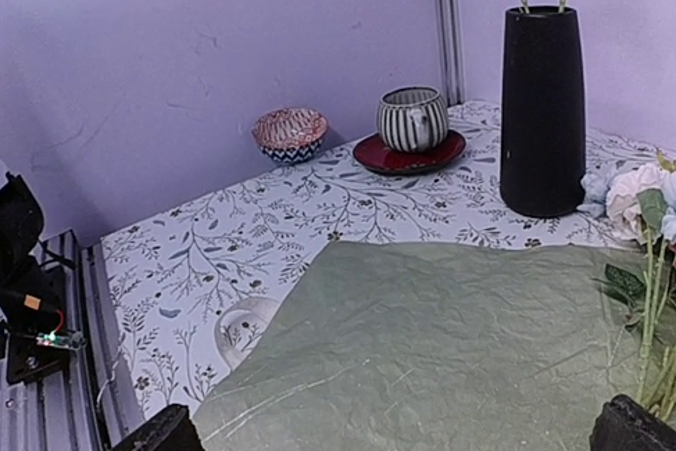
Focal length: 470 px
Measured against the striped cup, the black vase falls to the right in the image.
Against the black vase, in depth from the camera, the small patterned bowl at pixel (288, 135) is farther.
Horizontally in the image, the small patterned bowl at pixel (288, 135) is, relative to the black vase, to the left.
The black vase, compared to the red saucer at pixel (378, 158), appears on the right side in the image.
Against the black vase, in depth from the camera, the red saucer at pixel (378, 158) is farther.
